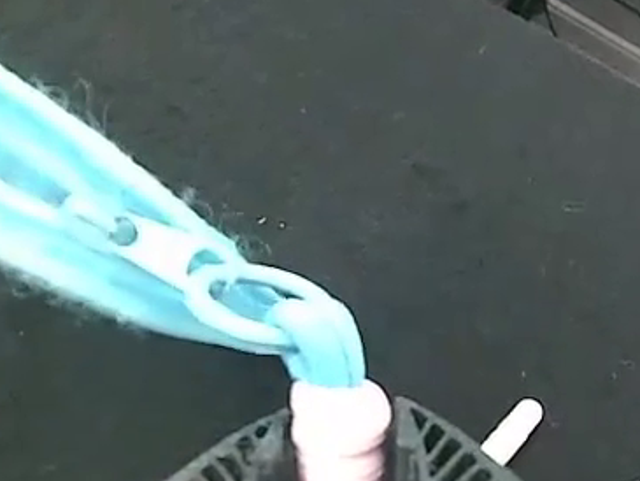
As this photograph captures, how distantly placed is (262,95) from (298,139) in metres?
0.030

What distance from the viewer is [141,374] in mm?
318

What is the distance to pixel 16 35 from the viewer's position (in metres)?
0.392

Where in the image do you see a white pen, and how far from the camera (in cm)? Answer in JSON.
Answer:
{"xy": [509, 429], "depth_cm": 32.0}

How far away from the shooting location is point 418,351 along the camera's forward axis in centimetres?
33.4

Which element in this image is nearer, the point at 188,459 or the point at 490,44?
the point at 188,459

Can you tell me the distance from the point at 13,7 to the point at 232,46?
103 mm

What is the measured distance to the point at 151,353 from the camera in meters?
0.323

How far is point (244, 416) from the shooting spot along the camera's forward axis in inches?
12.36

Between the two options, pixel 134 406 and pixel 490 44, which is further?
pixel 490 44

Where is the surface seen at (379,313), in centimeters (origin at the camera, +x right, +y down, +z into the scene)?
(2.6, 3.2, 34.1)

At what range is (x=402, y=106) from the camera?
397 mm

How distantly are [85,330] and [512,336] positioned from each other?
0.179 metres

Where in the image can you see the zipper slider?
(148,246)

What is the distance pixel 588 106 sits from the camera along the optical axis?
409 mm

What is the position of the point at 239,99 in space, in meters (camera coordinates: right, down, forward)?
(-0.038, -0.067, 0.388)

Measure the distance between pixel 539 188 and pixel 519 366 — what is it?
94 millimetres

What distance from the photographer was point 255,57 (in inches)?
15.80

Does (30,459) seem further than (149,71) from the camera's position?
No
